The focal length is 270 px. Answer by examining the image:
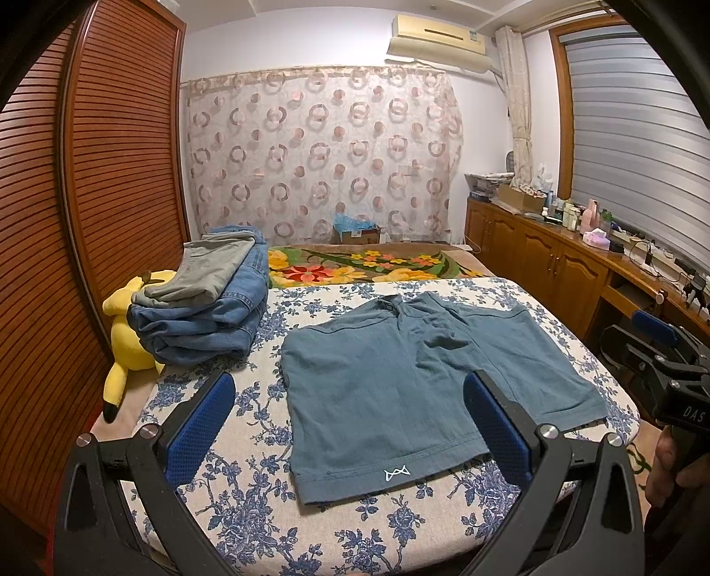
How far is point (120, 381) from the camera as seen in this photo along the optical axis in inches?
19.05

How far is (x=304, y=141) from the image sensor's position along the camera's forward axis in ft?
6.00

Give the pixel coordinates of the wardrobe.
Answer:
(89, 177)

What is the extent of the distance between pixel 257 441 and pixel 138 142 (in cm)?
112.0

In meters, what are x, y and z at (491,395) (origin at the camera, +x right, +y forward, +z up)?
(0.052, 0.086, -0.035)

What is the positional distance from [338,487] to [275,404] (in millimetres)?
125

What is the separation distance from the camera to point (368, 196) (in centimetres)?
207.8

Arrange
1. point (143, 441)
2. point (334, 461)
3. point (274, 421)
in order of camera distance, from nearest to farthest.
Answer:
point (143, 441), point (334, 461), point (274, 421)

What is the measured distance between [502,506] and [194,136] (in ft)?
8.26

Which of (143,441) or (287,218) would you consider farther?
(287,218)

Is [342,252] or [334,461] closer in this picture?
[334,461]

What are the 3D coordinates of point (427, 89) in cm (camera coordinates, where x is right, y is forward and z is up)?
(63.5, 167.2, 168.0)

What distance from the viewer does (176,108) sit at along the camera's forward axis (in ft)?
2.89

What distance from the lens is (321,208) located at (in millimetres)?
2087

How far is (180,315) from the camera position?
0.979ft

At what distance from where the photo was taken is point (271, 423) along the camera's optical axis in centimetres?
26.4

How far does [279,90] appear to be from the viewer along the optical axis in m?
1.60

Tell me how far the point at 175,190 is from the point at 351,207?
4.531ft
